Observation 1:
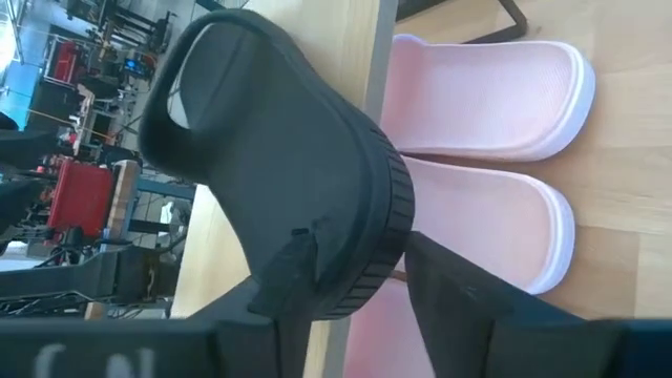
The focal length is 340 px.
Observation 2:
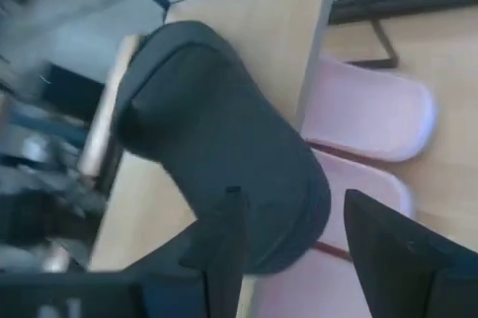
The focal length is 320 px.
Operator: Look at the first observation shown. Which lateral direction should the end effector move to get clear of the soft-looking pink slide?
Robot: left
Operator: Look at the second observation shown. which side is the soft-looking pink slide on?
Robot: right
